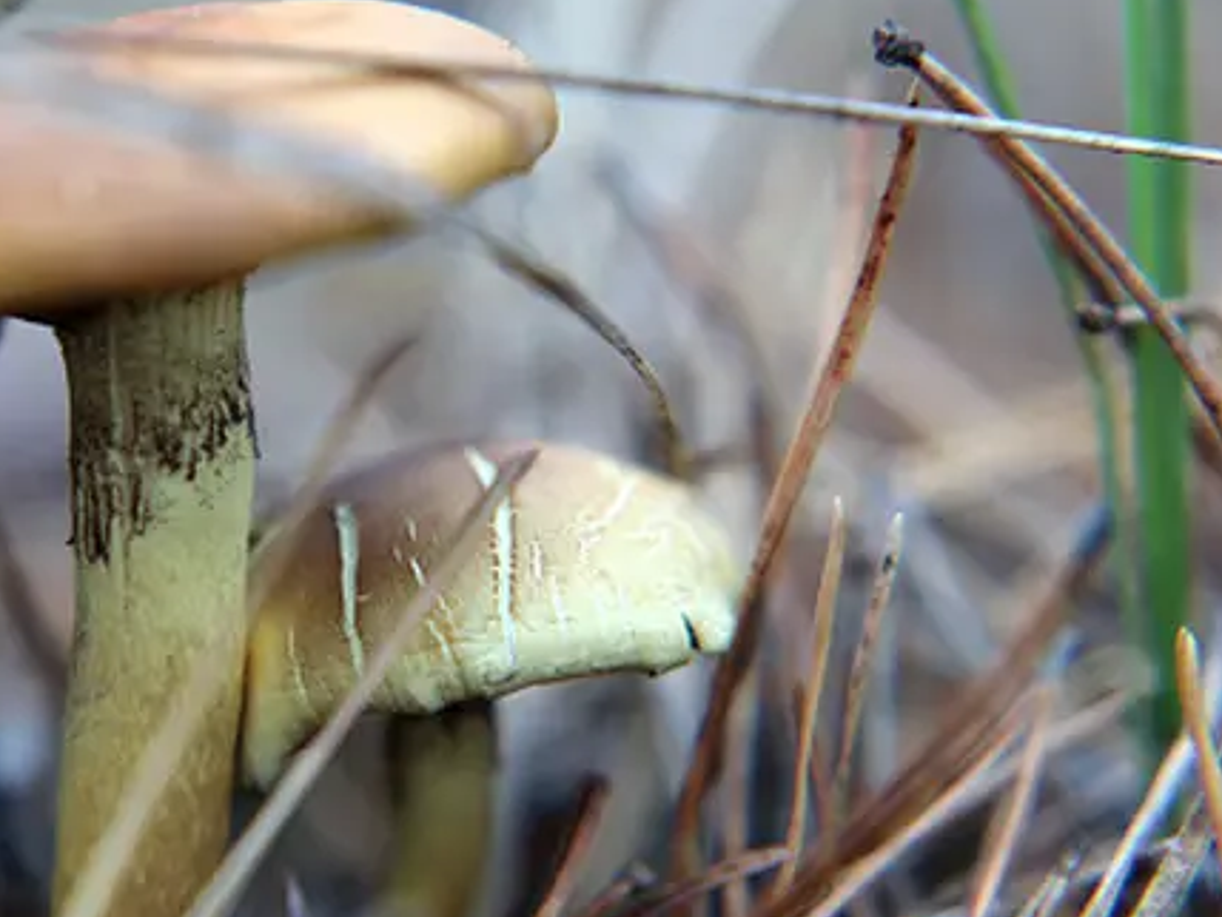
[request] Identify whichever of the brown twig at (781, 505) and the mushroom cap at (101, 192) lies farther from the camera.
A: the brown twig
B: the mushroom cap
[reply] A
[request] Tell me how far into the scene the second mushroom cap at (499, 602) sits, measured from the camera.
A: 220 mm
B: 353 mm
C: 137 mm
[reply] C
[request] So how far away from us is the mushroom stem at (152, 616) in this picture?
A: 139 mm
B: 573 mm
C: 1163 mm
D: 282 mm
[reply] A
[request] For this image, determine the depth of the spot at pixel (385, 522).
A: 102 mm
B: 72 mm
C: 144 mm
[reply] C
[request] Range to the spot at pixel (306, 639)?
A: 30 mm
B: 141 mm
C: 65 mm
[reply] B
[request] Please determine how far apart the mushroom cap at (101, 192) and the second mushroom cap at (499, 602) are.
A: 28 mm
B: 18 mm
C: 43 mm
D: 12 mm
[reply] C
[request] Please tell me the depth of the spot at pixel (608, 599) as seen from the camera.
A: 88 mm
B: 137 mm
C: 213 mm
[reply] B
